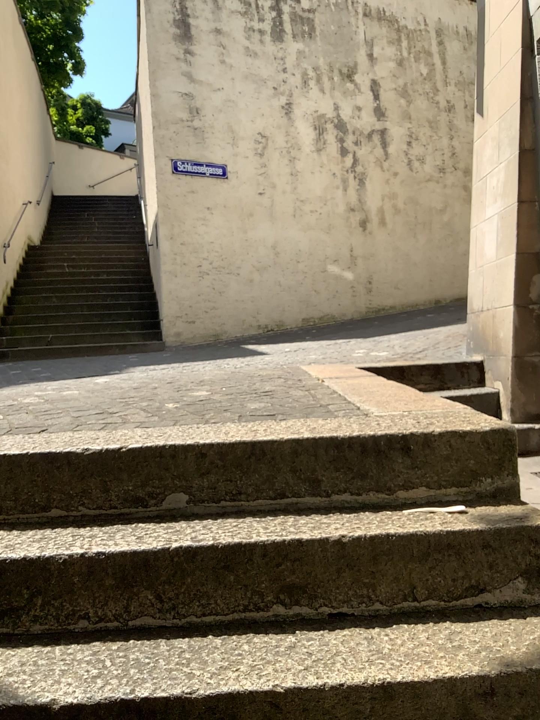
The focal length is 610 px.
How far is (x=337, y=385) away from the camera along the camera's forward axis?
247 centimetres

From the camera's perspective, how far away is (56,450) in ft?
5.29

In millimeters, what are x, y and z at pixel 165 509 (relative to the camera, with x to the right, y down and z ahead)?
(-282, 406, 1624)

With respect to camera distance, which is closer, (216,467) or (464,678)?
(464,678)

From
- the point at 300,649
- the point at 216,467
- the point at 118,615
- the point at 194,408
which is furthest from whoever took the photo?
the point at 194,408

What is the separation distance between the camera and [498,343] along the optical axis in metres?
3.71

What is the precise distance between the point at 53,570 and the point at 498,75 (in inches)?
143

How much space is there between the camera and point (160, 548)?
54.0 inches

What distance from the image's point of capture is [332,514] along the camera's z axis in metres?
1.53

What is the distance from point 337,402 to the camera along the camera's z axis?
7.08 ft

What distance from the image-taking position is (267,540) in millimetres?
1379

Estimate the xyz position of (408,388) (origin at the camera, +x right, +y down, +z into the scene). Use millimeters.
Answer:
(513, 113, 2270)

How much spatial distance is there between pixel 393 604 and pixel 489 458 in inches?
19.1

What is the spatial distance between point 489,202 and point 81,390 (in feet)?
8.83

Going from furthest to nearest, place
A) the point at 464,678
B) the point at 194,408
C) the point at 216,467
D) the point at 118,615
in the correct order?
the point at 194,408 → the point at 216,467 → the point at 118,615 → the point at 464,678

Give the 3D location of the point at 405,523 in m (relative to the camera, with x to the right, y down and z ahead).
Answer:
(0.32, 0.39, 1.44)

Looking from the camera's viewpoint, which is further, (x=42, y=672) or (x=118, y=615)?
(x=118, y=615)

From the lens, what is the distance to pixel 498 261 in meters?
3.75

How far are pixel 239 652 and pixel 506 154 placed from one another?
131 inches

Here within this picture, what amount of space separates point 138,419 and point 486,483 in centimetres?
111

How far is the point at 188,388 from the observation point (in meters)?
2.67

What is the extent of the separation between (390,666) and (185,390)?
164cm
